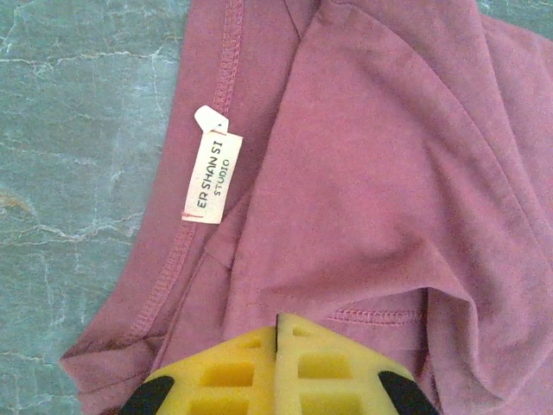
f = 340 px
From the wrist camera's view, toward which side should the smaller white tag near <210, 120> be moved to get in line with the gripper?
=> Right.
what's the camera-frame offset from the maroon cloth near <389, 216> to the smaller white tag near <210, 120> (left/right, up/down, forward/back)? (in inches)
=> 3.1 in to the left, 1.6 in up, 0.4 in back.
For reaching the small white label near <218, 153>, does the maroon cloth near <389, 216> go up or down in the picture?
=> Up.
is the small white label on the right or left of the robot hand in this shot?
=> Left.
